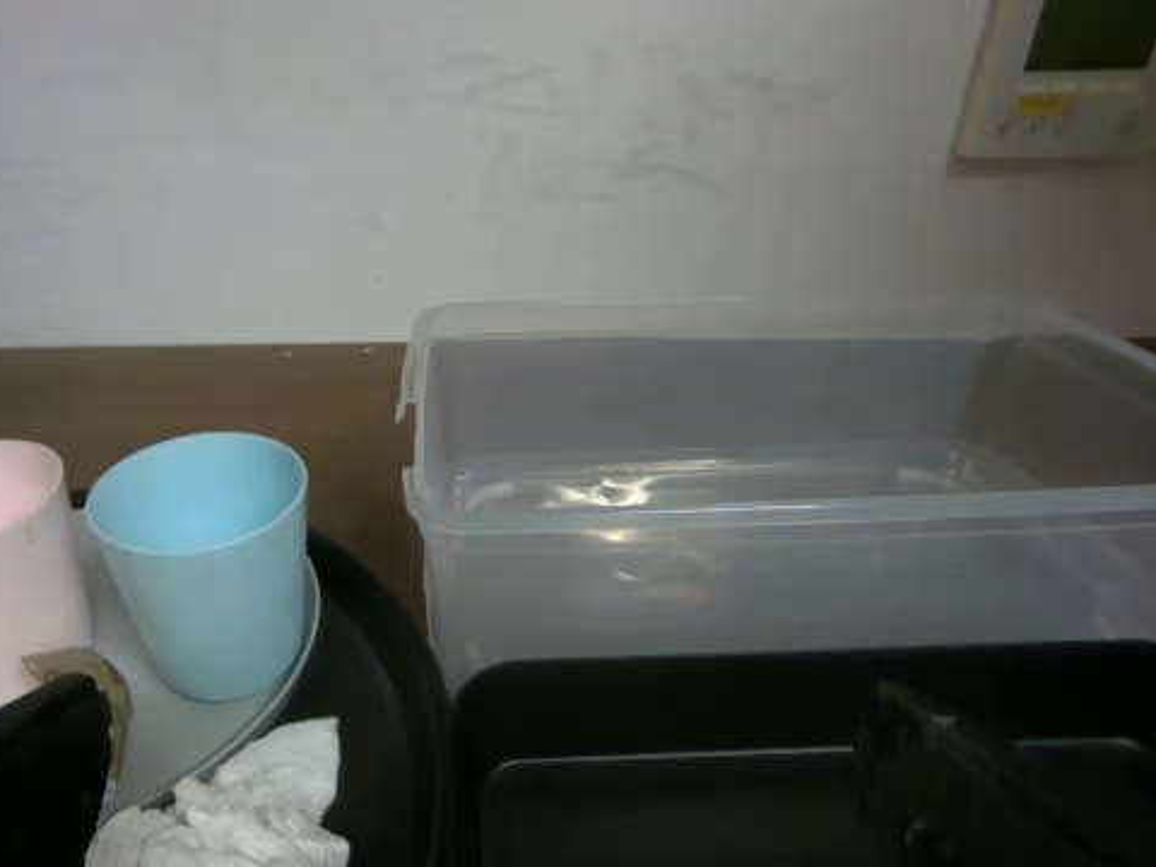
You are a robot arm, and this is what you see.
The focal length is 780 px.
Q: how long is the thing, the light-blue cup at (198,504)
I need it in mm. Return JSON.
A: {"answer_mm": 103}
Q: how wide the light-blue cup at (198,504) is in mm? Return JSON.
A: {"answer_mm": 66}
Q: What depth does the camera see the white napkin at (239,822) at in mm? Return JSON.
A: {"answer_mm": 230}
